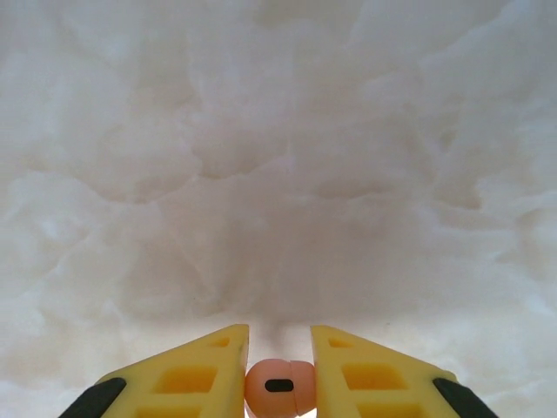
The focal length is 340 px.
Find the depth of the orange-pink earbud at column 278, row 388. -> Approximately 83 mm.
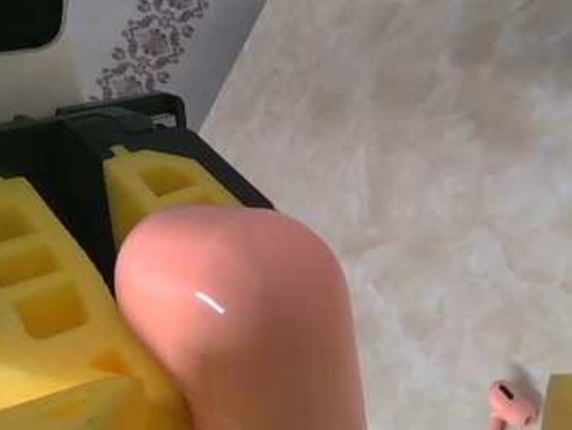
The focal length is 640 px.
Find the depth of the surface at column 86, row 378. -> Approximately 98 mm.
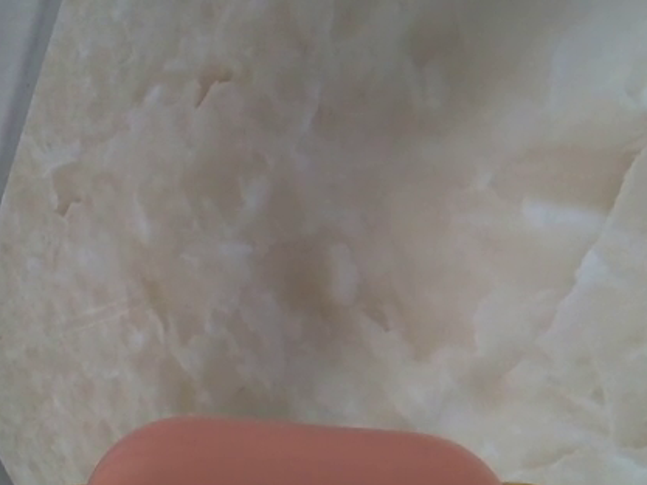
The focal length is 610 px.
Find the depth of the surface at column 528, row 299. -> Approximately 207 mm.
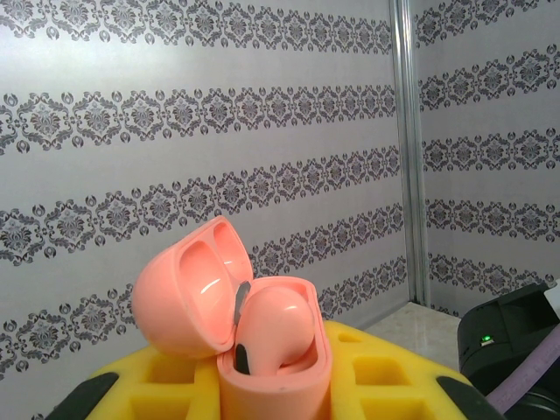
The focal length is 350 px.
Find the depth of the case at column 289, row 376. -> Approximately 57 mm.
